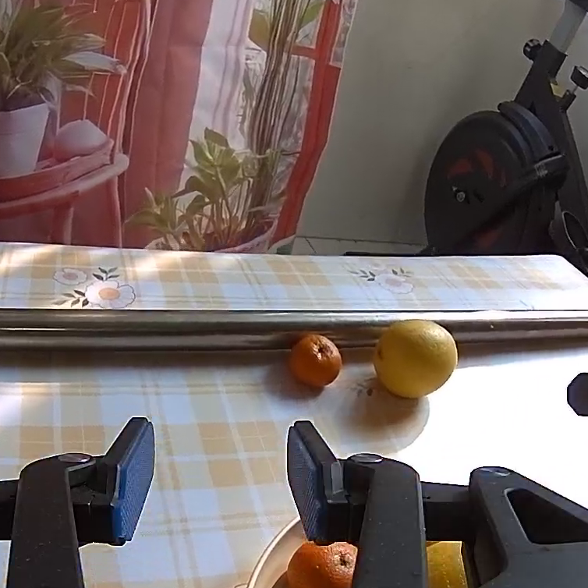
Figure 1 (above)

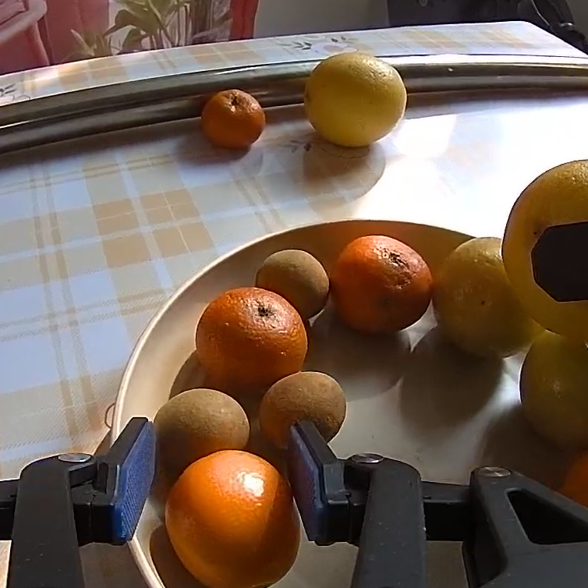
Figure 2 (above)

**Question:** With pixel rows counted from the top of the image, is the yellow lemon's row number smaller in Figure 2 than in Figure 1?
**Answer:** yes

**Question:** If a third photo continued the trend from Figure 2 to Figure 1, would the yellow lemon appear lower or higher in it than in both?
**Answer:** lower

